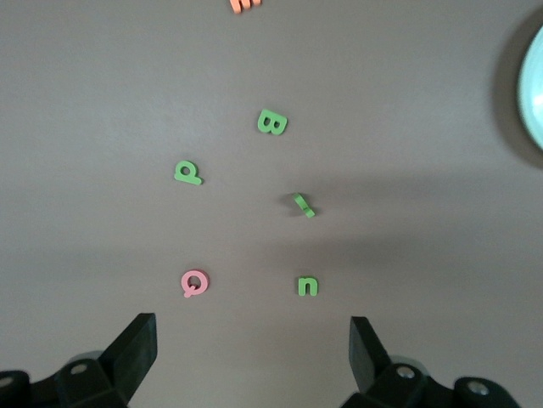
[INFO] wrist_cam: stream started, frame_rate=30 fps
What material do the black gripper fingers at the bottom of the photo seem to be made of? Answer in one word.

Plastic

Left or right: which way must the jaws travel to line up with the pink letter at x=195, y=282?

Left

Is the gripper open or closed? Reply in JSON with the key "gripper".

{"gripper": "open"}

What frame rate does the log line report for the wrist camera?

30 fps

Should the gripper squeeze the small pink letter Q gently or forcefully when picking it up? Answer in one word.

Gently

How far forward of the tool tip is the pink letter at x=195, y=282, along the tool axis?

24.5 centimetres

